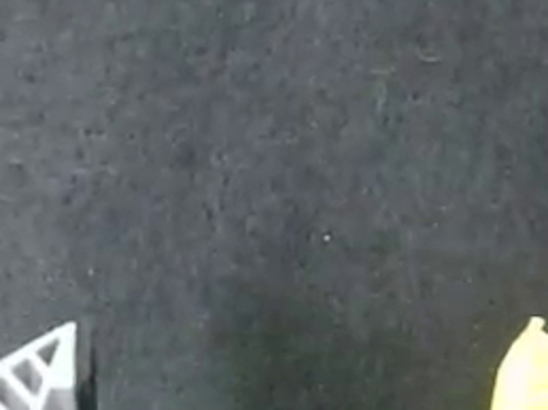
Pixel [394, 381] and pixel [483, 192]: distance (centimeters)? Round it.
roughly 3 cm

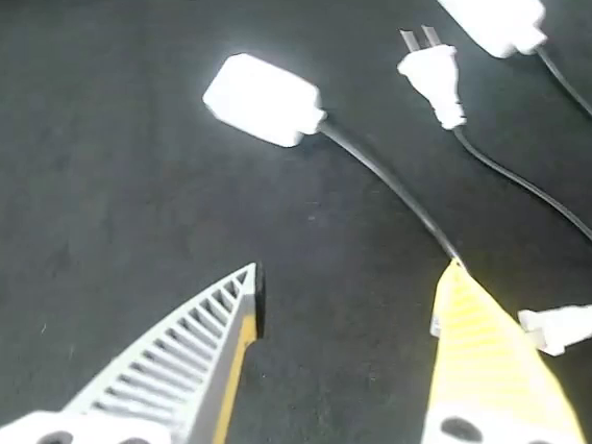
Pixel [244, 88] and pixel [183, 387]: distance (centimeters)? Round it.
roughly 16 cm

